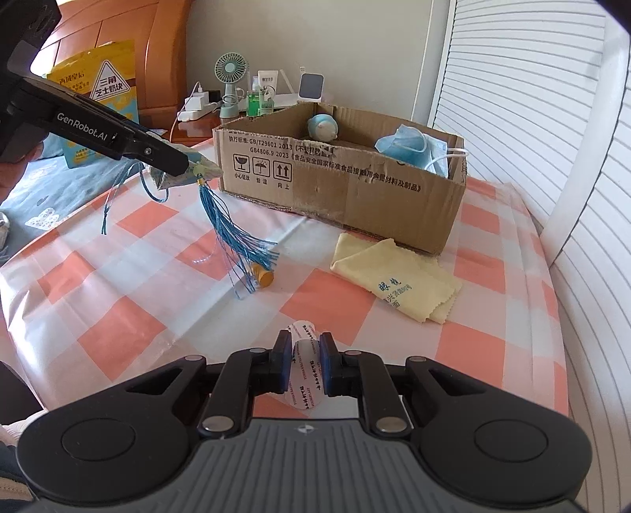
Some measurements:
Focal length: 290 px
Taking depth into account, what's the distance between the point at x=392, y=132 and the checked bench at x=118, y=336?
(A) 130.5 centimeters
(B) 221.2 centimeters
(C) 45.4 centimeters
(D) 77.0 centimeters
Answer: C
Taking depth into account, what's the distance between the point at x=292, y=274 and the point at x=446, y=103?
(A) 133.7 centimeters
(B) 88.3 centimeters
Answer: B
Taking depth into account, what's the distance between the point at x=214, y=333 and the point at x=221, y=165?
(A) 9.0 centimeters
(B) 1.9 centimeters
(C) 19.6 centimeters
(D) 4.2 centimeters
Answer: C
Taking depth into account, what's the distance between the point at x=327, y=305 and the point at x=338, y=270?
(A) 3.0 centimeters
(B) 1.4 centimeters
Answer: A
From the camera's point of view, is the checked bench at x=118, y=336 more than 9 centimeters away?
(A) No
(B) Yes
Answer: B
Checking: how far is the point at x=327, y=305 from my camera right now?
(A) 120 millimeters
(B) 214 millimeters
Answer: B
